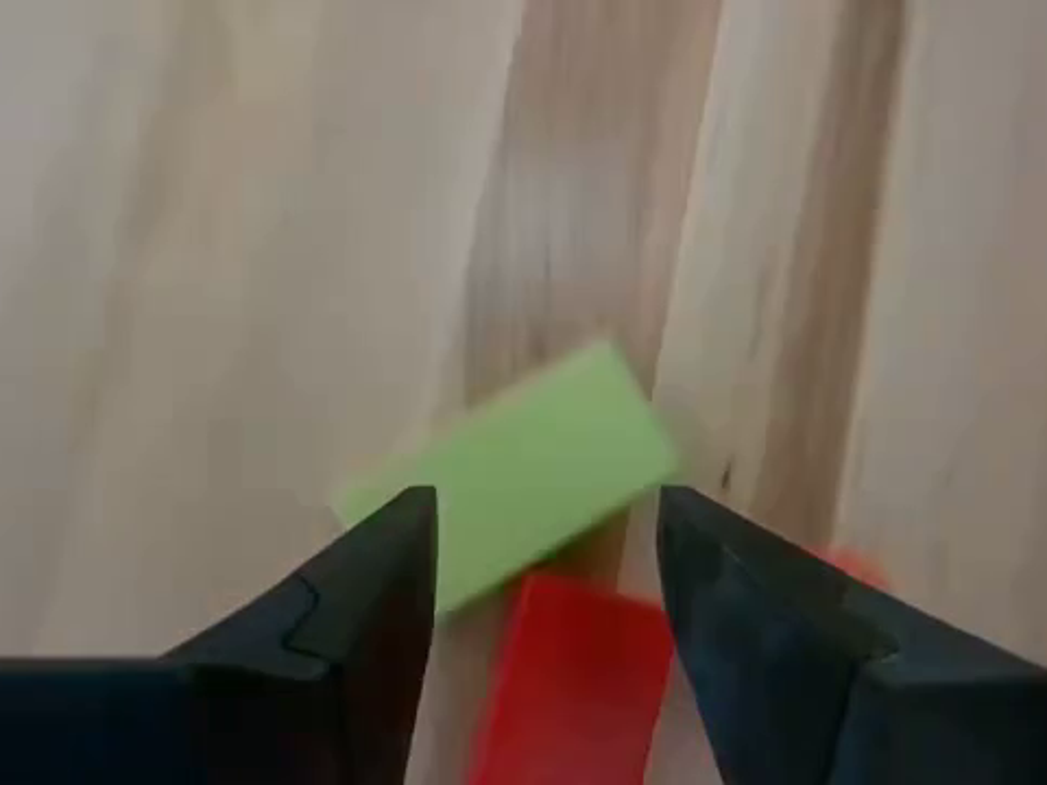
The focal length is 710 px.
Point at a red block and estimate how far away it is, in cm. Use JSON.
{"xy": [585, 655], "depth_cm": 12.6}
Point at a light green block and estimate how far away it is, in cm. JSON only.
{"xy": [509, 480], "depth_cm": 12.7}
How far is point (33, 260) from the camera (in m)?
0.135
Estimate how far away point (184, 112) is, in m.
0.139
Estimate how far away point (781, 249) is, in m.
0.148
